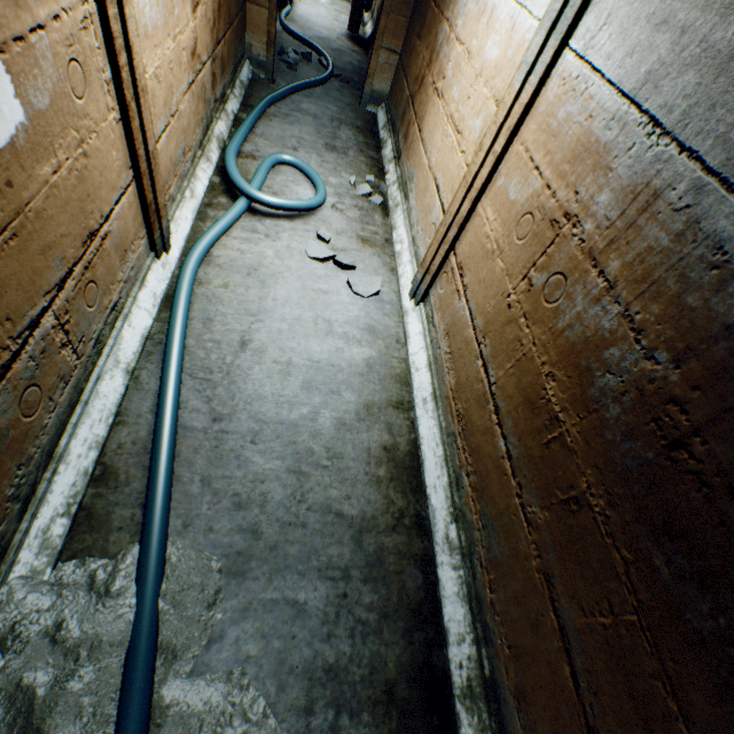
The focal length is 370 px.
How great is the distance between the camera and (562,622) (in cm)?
111

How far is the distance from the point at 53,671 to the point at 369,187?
366 cm

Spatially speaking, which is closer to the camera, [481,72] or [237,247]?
[481,72]

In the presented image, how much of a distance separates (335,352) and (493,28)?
6.68 ft

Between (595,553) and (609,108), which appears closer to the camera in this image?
(595,553)

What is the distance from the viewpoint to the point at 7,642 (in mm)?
1156

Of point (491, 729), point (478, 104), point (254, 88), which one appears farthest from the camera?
point (254, 88)

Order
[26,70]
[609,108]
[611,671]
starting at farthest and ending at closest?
[609,108]
[26,70]
[611,671]

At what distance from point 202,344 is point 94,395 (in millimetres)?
581

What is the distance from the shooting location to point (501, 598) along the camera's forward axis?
1382 millimetres

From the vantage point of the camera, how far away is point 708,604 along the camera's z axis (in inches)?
30.3

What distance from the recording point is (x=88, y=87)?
131 cm

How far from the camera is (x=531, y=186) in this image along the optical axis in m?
1.53

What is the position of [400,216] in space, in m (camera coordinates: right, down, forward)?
(0.30, -1.32, 3.22)

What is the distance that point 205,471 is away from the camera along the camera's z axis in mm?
1685

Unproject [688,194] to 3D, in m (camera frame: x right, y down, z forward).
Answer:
(0.80, -0.43, 0.92)

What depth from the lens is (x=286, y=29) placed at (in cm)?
546

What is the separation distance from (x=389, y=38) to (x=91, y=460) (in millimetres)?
5041

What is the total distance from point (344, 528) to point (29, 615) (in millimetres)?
1127

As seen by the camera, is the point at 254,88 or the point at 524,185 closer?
the point at 524,185

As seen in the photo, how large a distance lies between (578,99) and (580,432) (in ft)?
3.93

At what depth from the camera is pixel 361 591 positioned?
1.58 meters

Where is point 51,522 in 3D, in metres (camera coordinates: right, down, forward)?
(-1.16, 0.57, 1.35)
